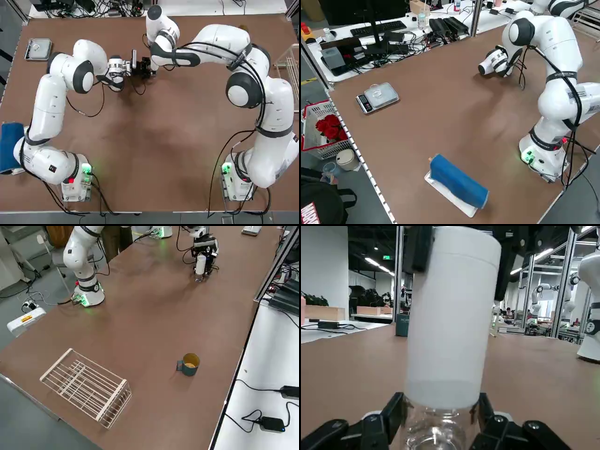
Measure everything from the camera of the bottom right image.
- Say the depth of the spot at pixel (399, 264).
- 126 centimeters
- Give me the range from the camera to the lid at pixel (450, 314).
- 11 centimeters
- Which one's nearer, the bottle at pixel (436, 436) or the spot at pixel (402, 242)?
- the bottle at pixel (436, 436)
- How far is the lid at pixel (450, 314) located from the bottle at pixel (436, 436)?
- 8 centimeters
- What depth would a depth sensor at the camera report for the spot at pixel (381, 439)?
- 8 centimeters
